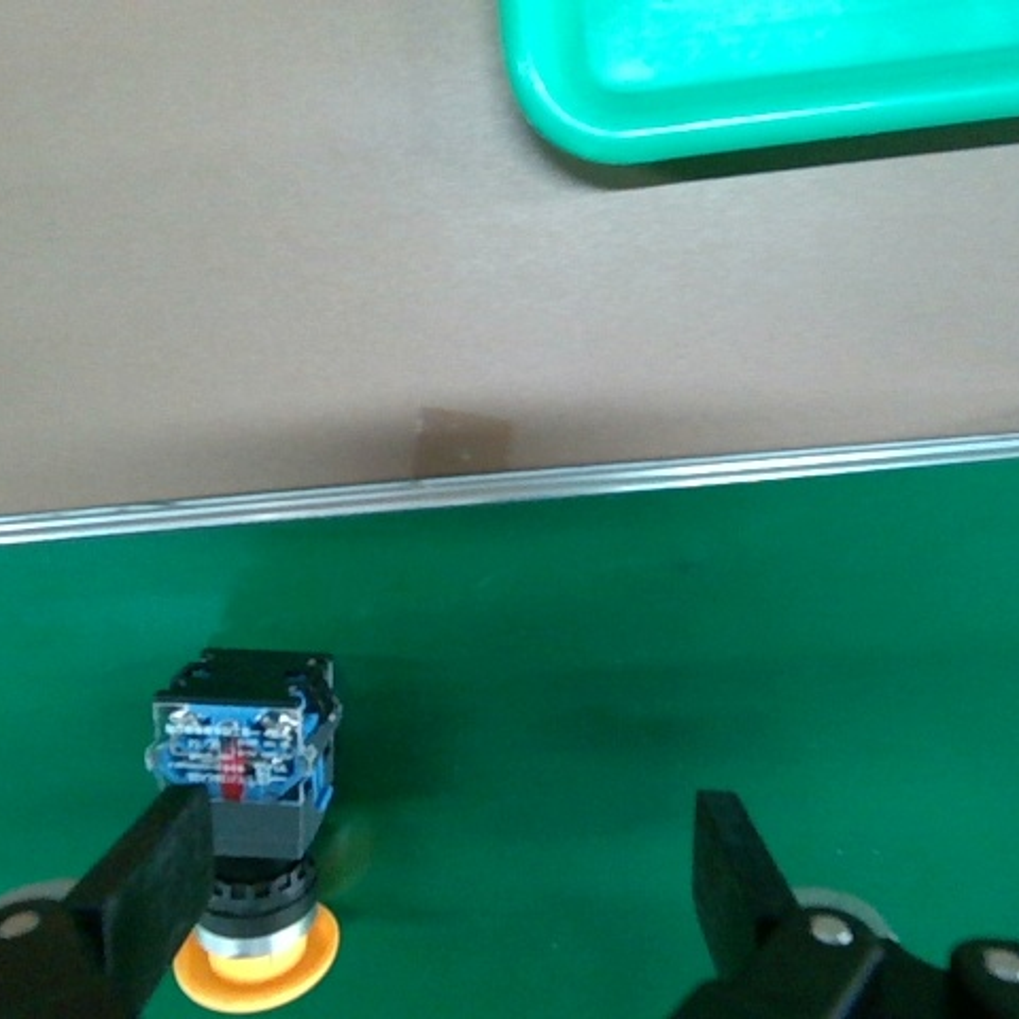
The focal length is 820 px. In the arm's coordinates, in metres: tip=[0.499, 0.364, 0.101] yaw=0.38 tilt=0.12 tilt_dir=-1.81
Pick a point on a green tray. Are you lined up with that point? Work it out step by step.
Green tray: pixel (625, 79)
Spot straight below the gripper: (479, 724)
Offset right in the picture ≈ 0.038 m
Offset up in the picture ≈ 0.162 m
Picture right, in the arm's axes = (cos(yaw), sin(yaw)) = (cos(0.38), sin(0.38)) = (0.929, 0.371)
Picture up, in the arm's axes = (-sin(yaw), cos(yaw)) = (-0.371, 0.929)
Move = offset right × picture right + offset up × picture up = 0.038 × (0.929, 0.371) + 0.162 × (-0.371, 0.929) = (-0.025, 0.165) m
Goal = tip + move = (0.499, 0.364) + (-0.025, 0.165) = (0.474, 0.529) m
Distance to move = √((-0.025)² + 0.165²) = 0.167 m
Lined up (within 0.02 m)? 0.167 ≥ 0.02, so no
